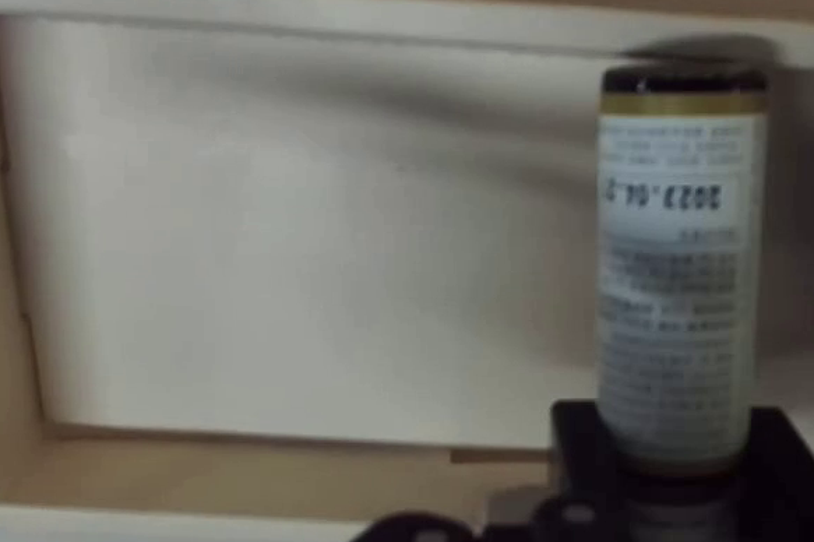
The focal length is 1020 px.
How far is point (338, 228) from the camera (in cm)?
18.7
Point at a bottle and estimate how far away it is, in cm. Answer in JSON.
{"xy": [683, 284], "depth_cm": 14.7}
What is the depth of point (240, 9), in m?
0.153
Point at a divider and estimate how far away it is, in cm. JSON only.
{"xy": [427, 18], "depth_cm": 15.4}
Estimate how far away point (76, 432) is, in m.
0.201
